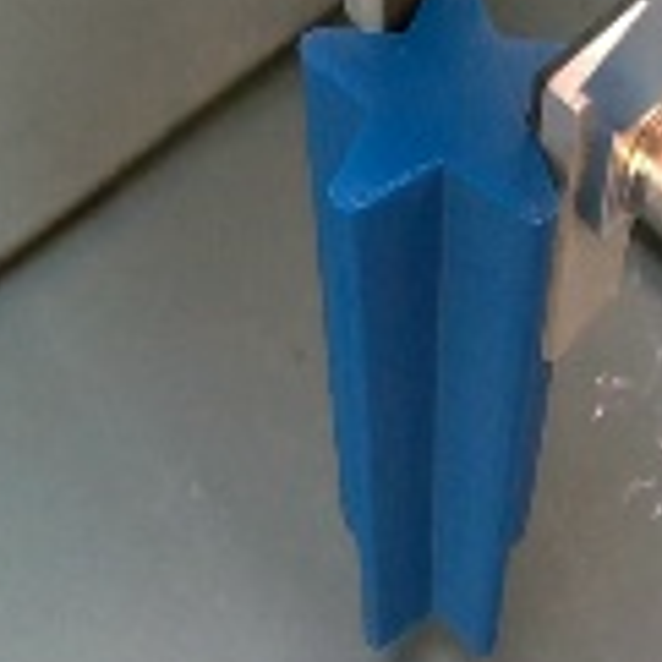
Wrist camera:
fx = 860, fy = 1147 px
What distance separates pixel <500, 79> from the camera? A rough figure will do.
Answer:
14 centimetres.
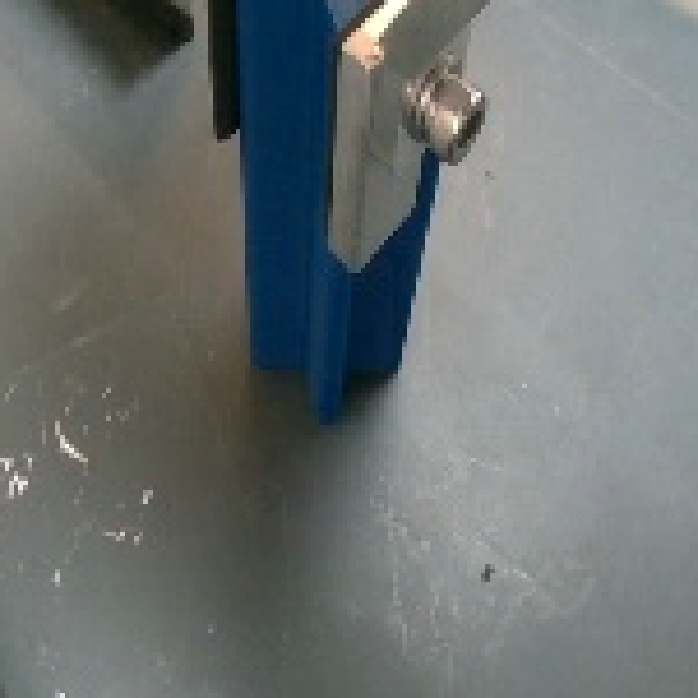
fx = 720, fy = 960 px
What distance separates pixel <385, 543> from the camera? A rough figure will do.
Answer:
19 centimetres.
